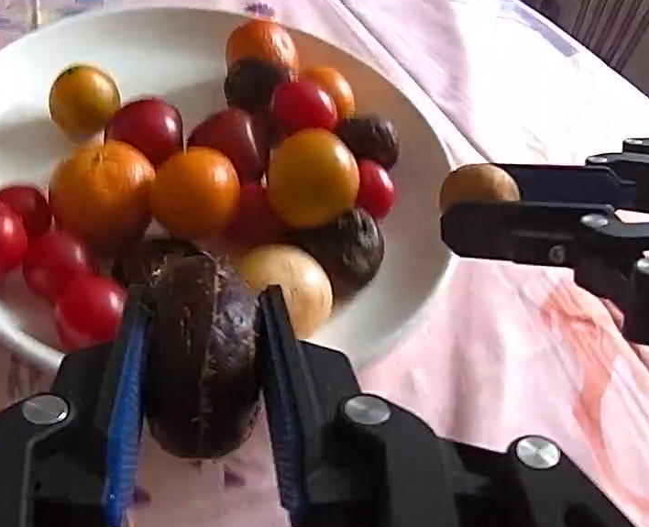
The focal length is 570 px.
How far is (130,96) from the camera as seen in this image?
0.975 feet

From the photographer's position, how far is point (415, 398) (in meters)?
0.235

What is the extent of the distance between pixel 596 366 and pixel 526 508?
22.3 centimetres

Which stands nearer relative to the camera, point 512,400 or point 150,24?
point 512,400

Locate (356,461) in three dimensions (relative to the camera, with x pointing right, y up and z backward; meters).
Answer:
(0.006, -0.029, -0.080)

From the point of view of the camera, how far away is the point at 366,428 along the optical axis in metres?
0.080

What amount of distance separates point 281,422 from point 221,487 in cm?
12.0

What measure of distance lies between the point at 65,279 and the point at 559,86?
40.8 cm

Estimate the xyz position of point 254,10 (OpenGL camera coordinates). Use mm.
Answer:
(-51, 198, -410)

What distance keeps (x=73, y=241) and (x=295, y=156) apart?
0.302 feet

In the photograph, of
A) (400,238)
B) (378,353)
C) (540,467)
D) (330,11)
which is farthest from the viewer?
(330,11)

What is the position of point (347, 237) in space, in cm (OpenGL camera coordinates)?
(1.0, 1.0, -23.4)

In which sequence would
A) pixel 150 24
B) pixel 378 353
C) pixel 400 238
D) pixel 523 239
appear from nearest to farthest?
pixel 523 239
pixel 378 353
pixel 400 238
pixel 150 24

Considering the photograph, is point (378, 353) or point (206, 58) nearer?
point (378, 353)

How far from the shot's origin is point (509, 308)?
0.275 metres

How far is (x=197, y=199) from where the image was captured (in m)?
0.206

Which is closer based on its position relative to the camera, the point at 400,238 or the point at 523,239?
the point at 523,239

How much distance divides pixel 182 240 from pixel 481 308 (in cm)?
14.8

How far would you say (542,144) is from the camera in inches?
14.86

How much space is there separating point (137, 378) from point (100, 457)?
22 mm

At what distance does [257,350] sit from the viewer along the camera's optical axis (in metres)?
0.109

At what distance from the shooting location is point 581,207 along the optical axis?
0.151 m

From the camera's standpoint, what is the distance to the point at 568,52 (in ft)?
1.541
